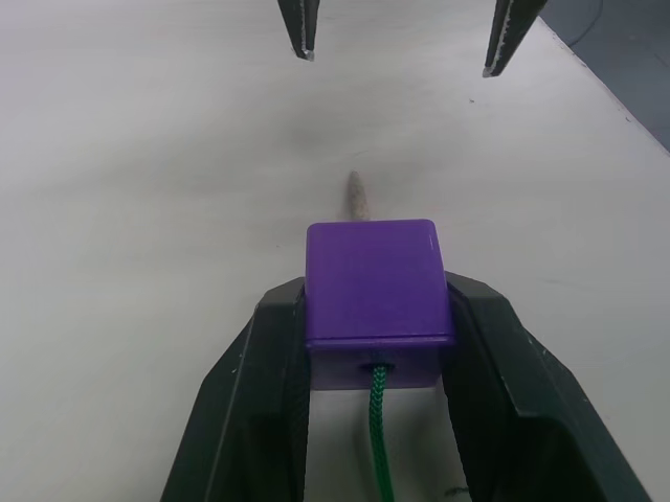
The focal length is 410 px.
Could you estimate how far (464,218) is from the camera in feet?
0.384

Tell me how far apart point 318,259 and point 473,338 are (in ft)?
0.114

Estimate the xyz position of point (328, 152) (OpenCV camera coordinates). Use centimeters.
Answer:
(-0.2, -3.2, 13.5)

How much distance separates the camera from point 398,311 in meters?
0.079

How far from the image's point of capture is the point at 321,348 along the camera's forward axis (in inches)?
2.98

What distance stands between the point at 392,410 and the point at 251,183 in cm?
7.7

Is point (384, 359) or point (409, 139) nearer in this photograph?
point (384, 359)

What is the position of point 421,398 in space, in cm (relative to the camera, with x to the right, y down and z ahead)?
(1.9, 3.3, 9.1)

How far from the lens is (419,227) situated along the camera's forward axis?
90mm

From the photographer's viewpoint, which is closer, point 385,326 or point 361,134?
point 385,326

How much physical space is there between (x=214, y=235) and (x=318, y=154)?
44 mm

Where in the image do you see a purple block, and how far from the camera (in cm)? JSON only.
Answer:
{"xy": [377, 282], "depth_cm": 8.3}

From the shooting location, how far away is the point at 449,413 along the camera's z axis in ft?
0.282

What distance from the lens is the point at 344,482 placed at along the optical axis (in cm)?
8.2

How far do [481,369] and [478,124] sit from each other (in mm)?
101

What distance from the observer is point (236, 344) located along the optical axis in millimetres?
71

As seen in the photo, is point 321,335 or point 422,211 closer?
point 321,335

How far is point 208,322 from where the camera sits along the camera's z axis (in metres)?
0.102
